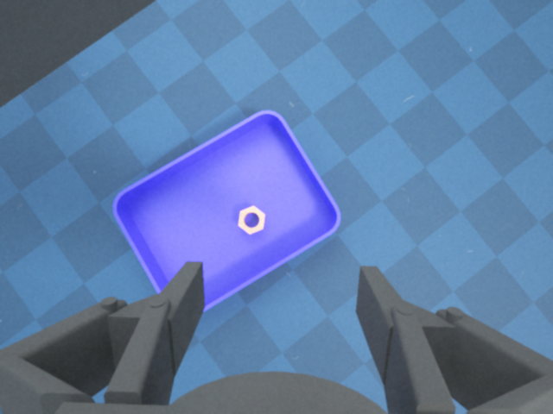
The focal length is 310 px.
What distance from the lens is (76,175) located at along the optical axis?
0.257 m

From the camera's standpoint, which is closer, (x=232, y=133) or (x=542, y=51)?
(x=232, y=133)

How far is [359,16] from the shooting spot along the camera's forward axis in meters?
0.271

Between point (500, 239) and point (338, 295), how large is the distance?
14.2 cm

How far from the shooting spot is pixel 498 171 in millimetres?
261

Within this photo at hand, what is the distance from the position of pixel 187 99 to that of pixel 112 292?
170 millimetres

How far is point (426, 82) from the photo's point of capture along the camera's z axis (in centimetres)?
26.7

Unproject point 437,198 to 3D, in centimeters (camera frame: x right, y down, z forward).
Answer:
(13.4, -0.7, 25.9)

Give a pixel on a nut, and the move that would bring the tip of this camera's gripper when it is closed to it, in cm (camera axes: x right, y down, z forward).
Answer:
(243, 217), offset (-2.8, -2.6, 10.9)

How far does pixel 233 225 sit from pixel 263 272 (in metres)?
0.048

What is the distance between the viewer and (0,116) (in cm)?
26.0

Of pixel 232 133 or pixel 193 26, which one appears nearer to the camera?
pixel 232 133

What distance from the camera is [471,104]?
266mm

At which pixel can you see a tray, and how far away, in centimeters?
(214,200), 25.4 centimeters

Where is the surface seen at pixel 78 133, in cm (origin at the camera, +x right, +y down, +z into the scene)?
(-16.5, -6.1, 26.0)

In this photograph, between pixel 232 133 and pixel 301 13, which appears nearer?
pixel 232 133

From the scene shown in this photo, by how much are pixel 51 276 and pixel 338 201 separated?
0.239 metres

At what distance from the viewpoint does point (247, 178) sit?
0.838ft

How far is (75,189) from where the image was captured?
0.256 metres
